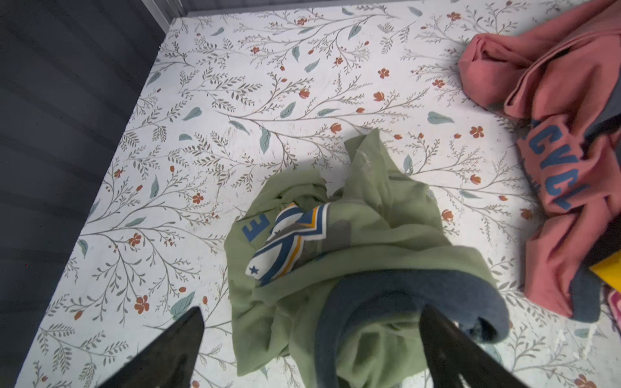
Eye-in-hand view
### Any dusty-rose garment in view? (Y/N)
Y

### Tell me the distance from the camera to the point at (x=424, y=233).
approx. 12.3 cm

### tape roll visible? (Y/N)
N

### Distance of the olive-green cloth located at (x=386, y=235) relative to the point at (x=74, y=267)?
approx. 37.3 cm

